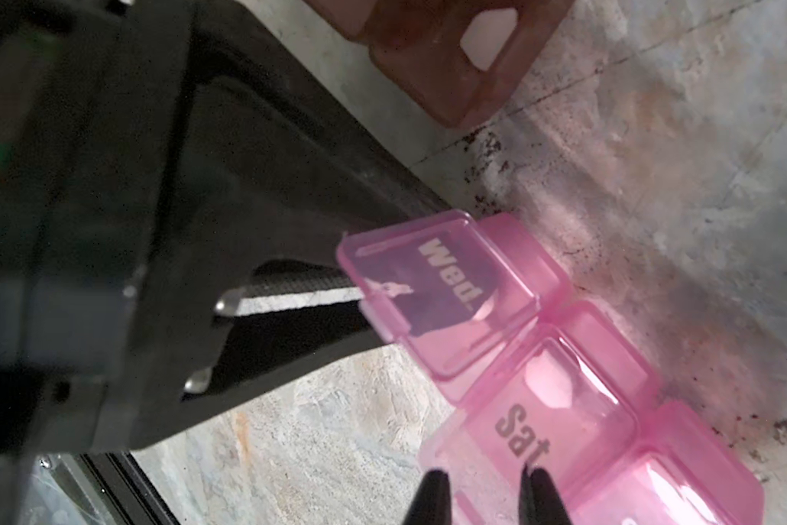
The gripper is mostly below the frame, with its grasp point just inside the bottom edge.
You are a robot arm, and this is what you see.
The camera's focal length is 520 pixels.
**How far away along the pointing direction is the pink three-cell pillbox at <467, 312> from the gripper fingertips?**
1.9 cm

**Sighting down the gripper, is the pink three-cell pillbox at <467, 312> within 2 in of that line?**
yes

